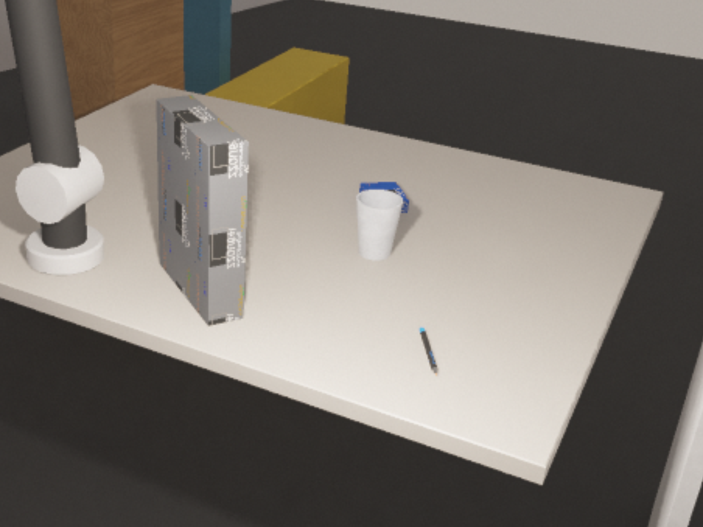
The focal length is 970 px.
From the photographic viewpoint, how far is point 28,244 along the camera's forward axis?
4.815 ft

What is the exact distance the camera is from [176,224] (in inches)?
55.48

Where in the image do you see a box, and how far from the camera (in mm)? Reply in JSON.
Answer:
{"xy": [202, 207], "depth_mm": 1300}

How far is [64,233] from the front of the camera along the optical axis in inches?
57.16

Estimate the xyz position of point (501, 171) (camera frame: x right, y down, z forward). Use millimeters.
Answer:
(294, -181, 1952)

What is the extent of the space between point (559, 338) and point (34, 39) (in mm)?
853

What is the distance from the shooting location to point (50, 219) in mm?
1421

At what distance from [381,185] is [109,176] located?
512 mm

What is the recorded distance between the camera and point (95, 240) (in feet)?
4.914

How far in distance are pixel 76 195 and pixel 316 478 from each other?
1.045 meters

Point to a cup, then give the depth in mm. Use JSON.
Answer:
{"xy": [377, 223], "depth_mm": 1544}

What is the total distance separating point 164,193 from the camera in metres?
1.433

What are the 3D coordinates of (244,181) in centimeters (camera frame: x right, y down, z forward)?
(-14.3, -11.1, 129.0)

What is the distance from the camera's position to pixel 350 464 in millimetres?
2265

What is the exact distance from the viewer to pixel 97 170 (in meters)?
1.461

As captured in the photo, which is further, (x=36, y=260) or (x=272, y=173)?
(x=272, y=173)

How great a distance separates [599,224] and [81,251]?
906mm
